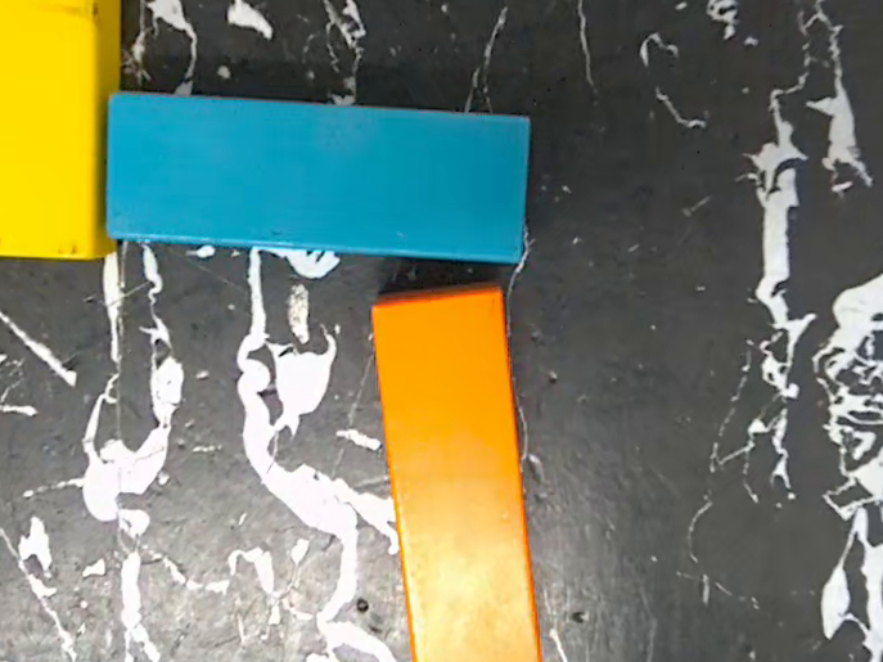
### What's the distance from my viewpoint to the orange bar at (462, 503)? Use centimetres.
19.2

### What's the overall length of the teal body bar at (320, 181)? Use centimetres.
9.0

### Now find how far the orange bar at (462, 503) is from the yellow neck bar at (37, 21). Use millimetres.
132

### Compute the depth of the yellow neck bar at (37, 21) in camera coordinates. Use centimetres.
18.1

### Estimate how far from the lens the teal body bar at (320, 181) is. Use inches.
7.3

